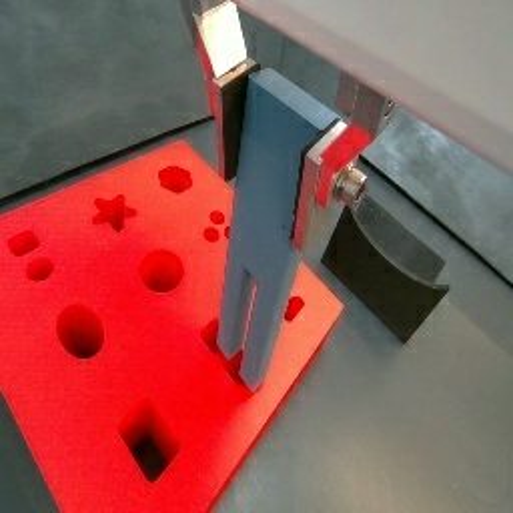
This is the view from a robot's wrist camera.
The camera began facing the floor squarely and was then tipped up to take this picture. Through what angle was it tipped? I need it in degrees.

47

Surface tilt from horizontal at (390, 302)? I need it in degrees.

89

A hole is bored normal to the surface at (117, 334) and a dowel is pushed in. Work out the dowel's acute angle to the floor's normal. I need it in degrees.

0

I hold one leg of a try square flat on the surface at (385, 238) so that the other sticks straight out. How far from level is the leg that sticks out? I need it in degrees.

49

